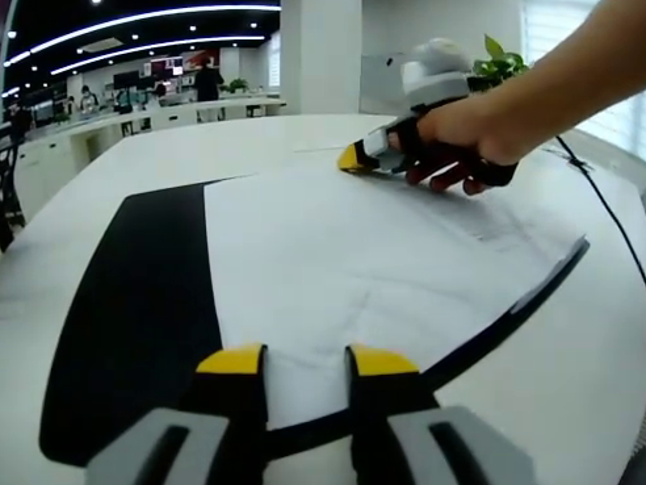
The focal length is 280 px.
How far off is the point at (197,75) from whoever took this picture? Answer in cm. -> It's about 344.0 centimeters away.
Is the point at (80,197) nearer to the point the photo was taken from than the point at (512,157)? Reply YES or NO. -> NO
is the camera less than 30 centimeters away from the point at (156,151)
Reply YES or NO. -> NO
Which is nearer in depth, the point at (310,78) or the point at (149,54)? -> The point at (310,78), it seems.
Along the viewing direction, how far away is the point at (252,339)? Answer in cm. -> About 12.9 centimeters.
